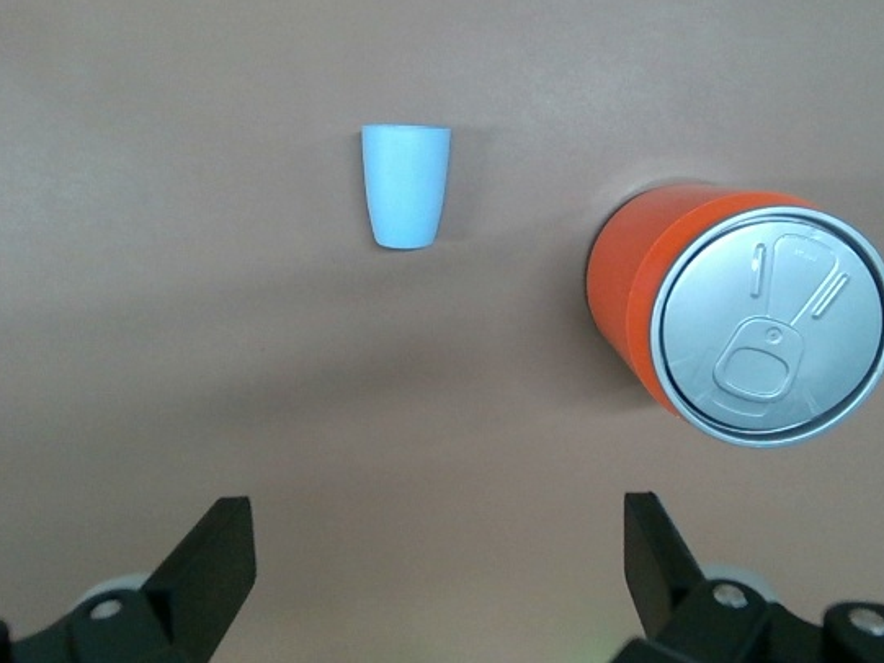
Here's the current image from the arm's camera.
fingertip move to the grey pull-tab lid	Right by 8.2 inches, up by 0.1 inches, forward by 10.0 inches.
